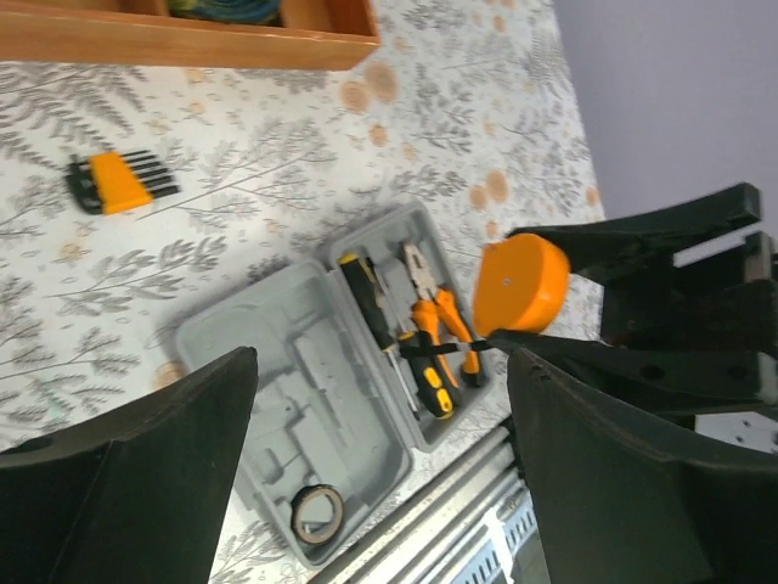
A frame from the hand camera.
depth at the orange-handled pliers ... 43.3 centimetres
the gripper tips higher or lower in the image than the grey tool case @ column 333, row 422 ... higher
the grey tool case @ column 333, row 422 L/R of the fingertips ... left
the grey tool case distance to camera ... 36.6 centimetres
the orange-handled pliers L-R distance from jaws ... 4.4 centimetres to the right
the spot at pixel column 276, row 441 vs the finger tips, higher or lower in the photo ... lower
